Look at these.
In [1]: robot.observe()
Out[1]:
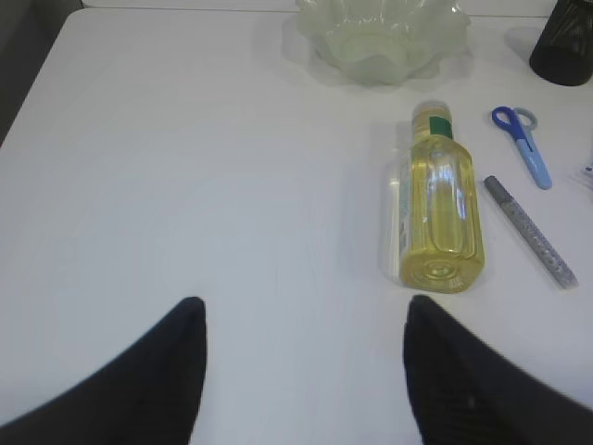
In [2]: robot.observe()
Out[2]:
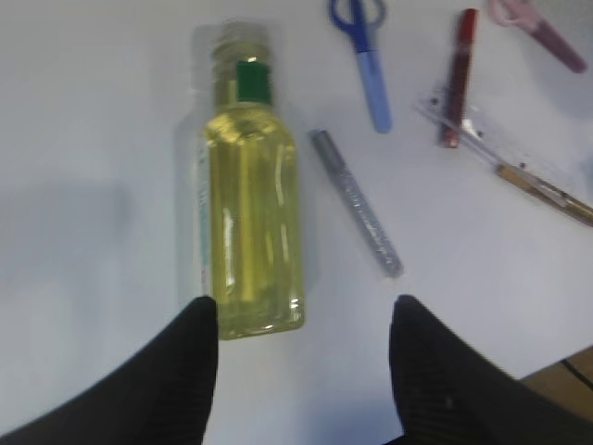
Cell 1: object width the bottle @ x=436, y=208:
63 millimetres
